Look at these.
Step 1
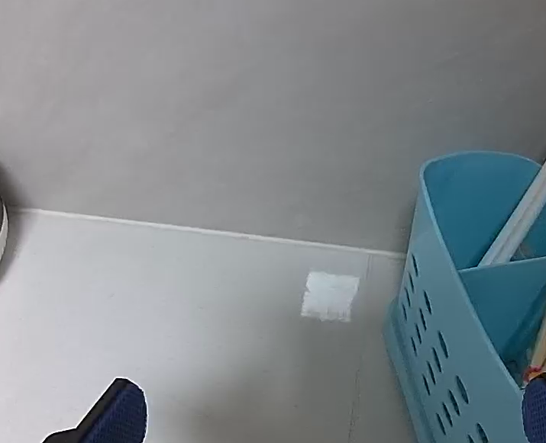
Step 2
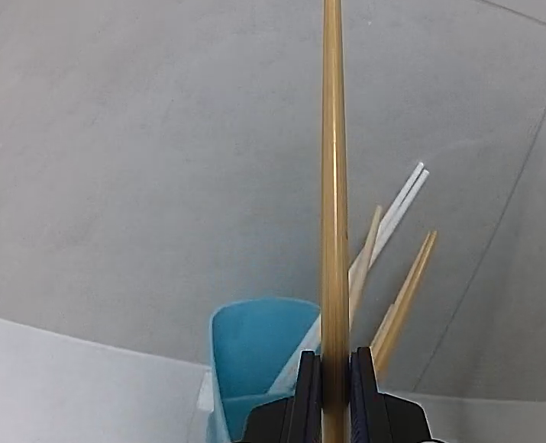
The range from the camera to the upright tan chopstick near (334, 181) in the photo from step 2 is 5.2in.
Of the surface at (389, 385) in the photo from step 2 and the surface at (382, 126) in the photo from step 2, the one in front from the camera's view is the surface at (382, 126) in the photo from step 2.
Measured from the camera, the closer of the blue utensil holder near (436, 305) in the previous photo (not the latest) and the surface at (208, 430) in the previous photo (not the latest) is the blue utensil holder near (436, 305) in the previous photo (not the latest).
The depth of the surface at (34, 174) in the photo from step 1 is 14.8in.
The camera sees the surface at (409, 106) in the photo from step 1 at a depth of 10.5in.
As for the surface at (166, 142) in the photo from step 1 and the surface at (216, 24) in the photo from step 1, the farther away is the surface at (166, 142) in the photo from step 1.
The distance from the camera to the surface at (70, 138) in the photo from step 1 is 13.3in.
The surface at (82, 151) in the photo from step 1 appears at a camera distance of 13.6in.
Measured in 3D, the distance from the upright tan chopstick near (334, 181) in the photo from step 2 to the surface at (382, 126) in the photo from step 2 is 6.3in.
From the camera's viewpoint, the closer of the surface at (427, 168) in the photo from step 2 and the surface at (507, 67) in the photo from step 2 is the surface at (507, 67) in the photo from step 2.
